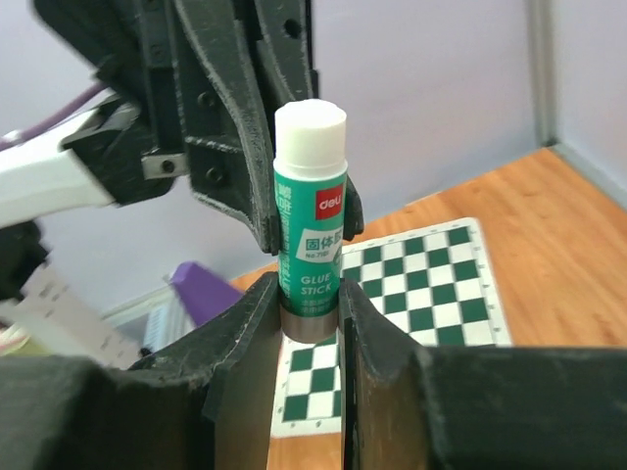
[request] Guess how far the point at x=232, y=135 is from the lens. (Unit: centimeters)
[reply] 16.4 cm
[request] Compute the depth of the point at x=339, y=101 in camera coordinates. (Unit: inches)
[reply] 27.6 in
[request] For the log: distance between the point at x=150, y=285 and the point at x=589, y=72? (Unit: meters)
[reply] 0.883 m
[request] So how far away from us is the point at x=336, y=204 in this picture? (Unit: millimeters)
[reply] 115 mm
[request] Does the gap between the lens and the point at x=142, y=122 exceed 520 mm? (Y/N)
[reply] N
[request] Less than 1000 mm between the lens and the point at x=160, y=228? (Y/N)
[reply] Y
